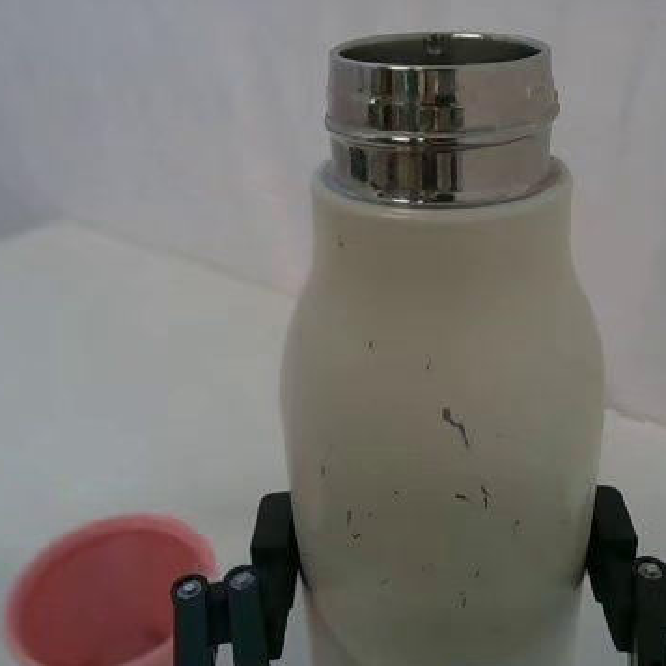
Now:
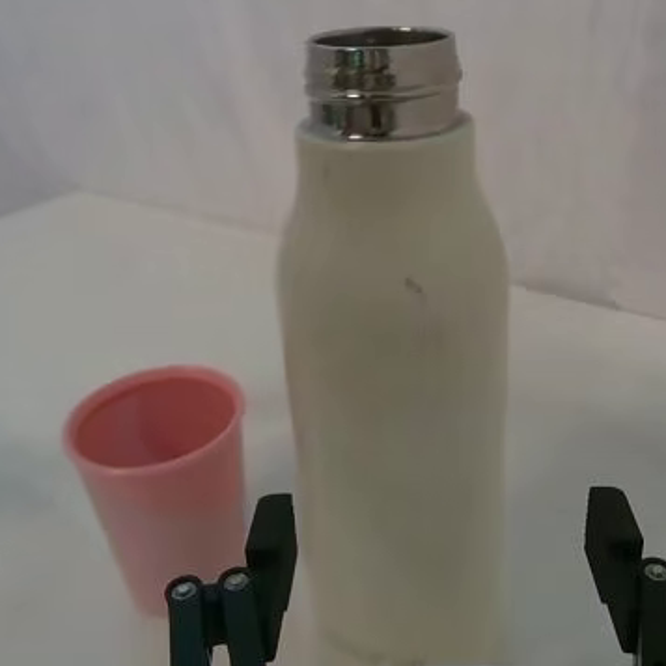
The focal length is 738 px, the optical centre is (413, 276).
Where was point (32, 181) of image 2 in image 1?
[16, 205]
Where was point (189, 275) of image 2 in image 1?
[172, 334]
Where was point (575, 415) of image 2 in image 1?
hidden
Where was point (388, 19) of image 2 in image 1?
hidden
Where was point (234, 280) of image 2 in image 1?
[219, 344]
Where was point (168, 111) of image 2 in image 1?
[161, 151]
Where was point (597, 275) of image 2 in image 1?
[610, 373]
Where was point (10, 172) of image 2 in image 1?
out of view
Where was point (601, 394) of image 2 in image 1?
hidden
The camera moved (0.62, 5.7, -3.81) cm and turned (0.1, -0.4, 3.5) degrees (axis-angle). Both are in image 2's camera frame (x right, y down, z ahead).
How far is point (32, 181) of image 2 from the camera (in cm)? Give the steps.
In image 1: (16, 205)
Lens distortion: small
Corrected for the turn = (16, 205) rotated by (-0.1, 0.4, -3.5) degrees = (19, 231)
Parallax in y = 231 - 181 = 50 px
Pixels from centre = 231 - 276 = -45 px
Depth = (focal length * move down - pixels from centre * move ahead) / parallax = (738 * 5.7 - (-45) * (-3.81)) / 50 = (4206.6 - 171.45) / 50 = 4035.15 / 50 = 80.7 cm
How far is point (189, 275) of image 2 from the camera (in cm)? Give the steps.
In image 1: (172, 334)
Lens distortion: small
Corrected for the turn = (172, 334) rotated by (-0.1, 0.4, -3.5) degrees = (182, 350)
Parallax in y = 350 - 275 = 75 px
Pixels from centre = 350 - 276 = 74 px
Depth = (focal length * move down - pixels from centre * move ahead) / parallax = (738 * 5.7 - 74 * (-3.81)) / 75 = (4206.6 - (-281.94)) / 75 = 4488.54 / 75 = 59.8 cm
